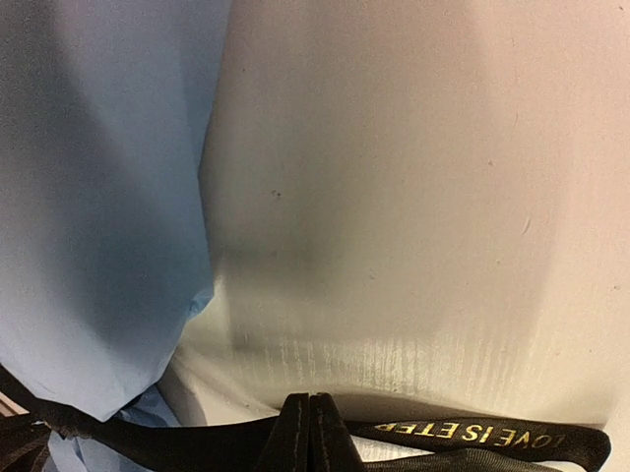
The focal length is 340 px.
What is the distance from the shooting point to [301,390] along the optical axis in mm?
124

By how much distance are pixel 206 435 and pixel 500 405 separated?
0.11m

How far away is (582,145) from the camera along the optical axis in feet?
0.24

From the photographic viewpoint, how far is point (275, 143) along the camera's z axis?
0.10 metres

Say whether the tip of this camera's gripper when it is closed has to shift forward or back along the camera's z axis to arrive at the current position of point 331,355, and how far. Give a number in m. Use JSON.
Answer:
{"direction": "forward", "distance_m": 0.021}

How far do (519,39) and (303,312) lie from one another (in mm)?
109

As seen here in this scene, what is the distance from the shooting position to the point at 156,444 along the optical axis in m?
0.10

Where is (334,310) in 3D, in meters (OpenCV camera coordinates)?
(0.009, 0.024, 0.110)

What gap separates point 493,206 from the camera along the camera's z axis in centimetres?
8.7

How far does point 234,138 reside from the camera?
10.2 cm

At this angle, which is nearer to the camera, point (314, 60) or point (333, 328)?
point (314, 60)

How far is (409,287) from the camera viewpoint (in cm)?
10.1

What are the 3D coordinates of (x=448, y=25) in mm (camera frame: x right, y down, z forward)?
(39, -59, 76)

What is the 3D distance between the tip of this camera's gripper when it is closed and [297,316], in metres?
0.03

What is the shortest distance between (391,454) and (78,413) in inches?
5.00

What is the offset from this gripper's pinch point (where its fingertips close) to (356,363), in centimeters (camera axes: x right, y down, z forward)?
(1.5, -0.6, 2.0)

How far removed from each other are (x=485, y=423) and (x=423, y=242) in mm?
79

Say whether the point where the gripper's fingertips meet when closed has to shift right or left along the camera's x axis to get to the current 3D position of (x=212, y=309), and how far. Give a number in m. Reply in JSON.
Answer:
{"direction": "left", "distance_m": 0.039}

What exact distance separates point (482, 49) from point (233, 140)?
0.08m

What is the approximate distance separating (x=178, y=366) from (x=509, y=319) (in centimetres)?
13.6

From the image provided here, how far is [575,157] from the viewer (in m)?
0.08

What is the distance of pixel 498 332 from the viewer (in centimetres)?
9.7

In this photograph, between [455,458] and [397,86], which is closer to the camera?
[397,86]

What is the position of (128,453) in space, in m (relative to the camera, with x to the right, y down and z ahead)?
(-0.067, 0.082, 0.097)
